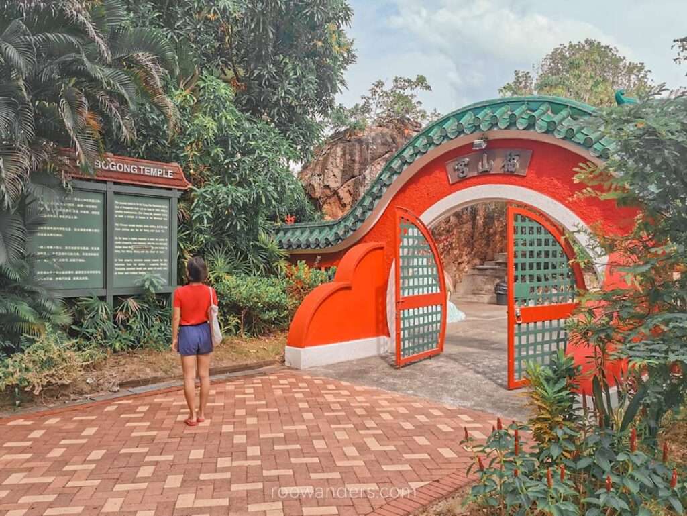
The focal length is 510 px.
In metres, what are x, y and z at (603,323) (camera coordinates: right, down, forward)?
(1.51, 0.38, 2.99)

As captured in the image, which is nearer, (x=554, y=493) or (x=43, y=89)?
(x=554, y=493)

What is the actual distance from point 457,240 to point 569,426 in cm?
1812

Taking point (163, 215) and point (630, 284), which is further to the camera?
point (163, 215)

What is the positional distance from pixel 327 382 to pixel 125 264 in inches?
133

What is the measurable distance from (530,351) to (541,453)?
513 centimetres

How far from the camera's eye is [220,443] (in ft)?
14.0

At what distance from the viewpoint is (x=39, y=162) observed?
5.93 m

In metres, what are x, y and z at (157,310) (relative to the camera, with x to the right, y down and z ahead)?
(-2.83, 0.80, 7.82)

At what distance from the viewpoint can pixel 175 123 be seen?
26.3ft

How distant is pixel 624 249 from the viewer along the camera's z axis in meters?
3.11

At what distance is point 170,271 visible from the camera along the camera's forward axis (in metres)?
7.86

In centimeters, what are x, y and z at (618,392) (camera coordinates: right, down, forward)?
(181, 89, 337)

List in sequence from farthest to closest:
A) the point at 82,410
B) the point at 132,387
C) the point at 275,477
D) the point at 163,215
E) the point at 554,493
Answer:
the point at 163,215
the point at 132,387
the point at 82,410
the point at 275,477
the point at 554,493

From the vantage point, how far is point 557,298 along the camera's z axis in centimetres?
642

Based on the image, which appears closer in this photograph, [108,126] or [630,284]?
[630,284]

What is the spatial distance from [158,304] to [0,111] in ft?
11.3

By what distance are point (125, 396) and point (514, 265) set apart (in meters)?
4.75

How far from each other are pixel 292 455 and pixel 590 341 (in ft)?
7.73

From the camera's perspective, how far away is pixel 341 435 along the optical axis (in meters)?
4.54

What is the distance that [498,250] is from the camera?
21188 mm

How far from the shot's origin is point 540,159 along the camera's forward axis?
269 inches

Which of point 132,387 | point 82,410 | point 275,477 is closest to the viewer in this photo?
point 275,477
